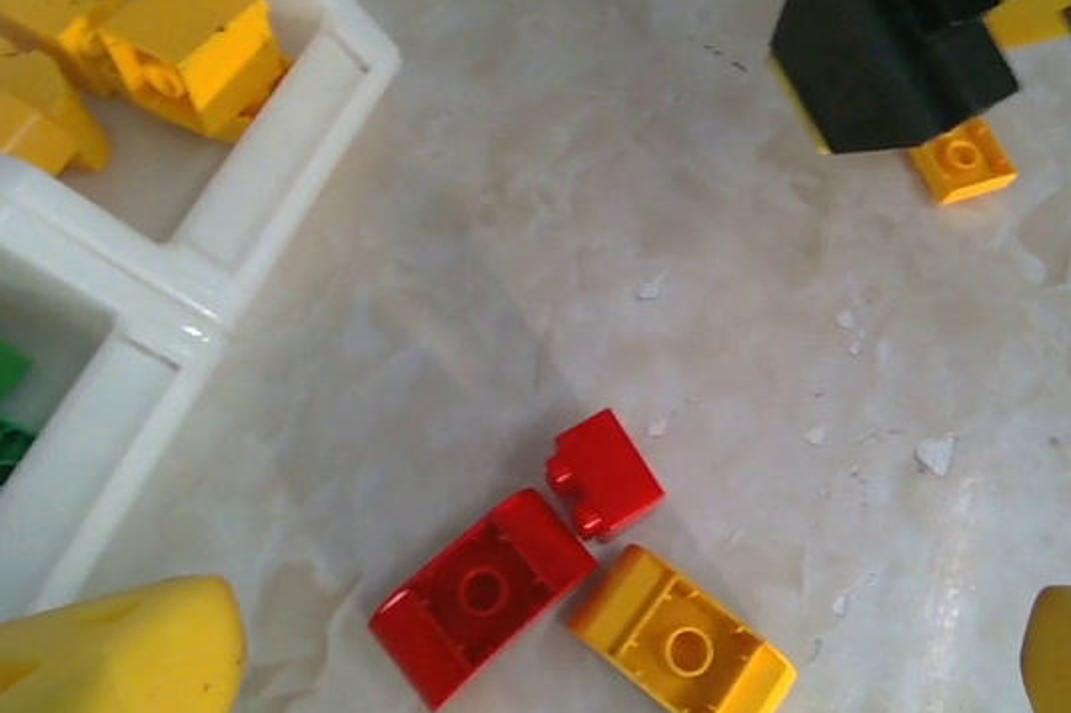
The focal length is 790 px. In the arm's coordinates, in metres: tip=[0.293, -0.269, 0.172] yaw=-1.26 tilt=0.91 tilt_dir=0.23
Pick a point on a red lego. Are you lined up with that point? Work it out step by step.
Red lego: pixel (516, 562)
Going straight down, the gripper lands at: (580, 679)
Gap right in the picture ~ -0.021 m
Gap up in the picture ~ 0.030 m
Picture right, in the arm's axes = (cos(yaw), sin(yaw)) = (cos(-1.26), sin(-1.26)) = (0.306, -0.952)
Picture up, in the arm's axes = (-sin(yaw), cos(yaw)) = (0.952, 0.306)
Move = gap right * picture right + gap up * picture up = -0.021 * (0.306, -0.952) + 0.030 * (0.952, 0.306) = (0.022, 0.029) m
Goal = tip + move = (0.293, -0.269) + (0.022, 0.029) = (0.315, -0.240) m
Distance to move = sqrt(0.022**2 + 0.029**2) = 0.036 m
Lined up (within 0.02 m)? 0.036 >= 0.02, so no
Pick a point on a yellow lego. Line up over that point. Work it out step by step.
Yellow lego: pixel (664, 632)
Going straight down, the gripper lands at: (580, 679)
Gap right in the picture ~ 0.023 m
Gap up in the picture ~ 0.012 m
Picture right, in the arm's axes = (cos(yaw), sin(yaw)) = (cos(-1.26), sin(-1.26)) = (0.306, -0.952)
Picture up, in the arm's axes = (-sin(yaw), cos(yaw)) = (0.952, 0.306)
Move = gap right * picture right + gap up * picture up = 0.023 * (0.306, -0.952) + 0.012 * (0.952, 0.306) = (0.018, -0.018) m
Goal = tip + move = (0.293, -0.269) + (0.018, -0.018) = (0.311, -0.287) m
Distance to move = sqrt(0.018**2 + (-0.018)**2) = 0.025 m
Lined up before the move (within 0.02 m)? 0.025 >= 0.02, so no
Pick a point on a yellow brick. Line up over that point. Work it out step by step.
Yellow brick: pixel (966, 162)
Going straight down, the gripper lands at: (580, 679)
Gap right in the picture ~ 0.147 m
Gap up in the picture ~ 0.190 m
Picture right, in the arm's axes = (cos(yaw), sin(yaw)) = (cos(-1.26), sin(-1.26)) = (0.306, -0.952)
Picture up, in the arm's axes = (-sin(yaw), cos(yaw)) = (0.952, 0.306)
Move = gap right * picture right + gap up * picture up = 0.147 * (0.306, -0.952) + 0.190 * (0.952, 0.306) = (0.226, -0.082) m
Goal = tip + move = (0.293, -0.269) + (0.226, -0.082) = (0.519, -0.351) m
Distance to move = sqrt(0.226**2 + (-0.082)**2) = 0.240 m
Lined up before the move (within 0.02 m)? 0.240 >= 0.02, so no
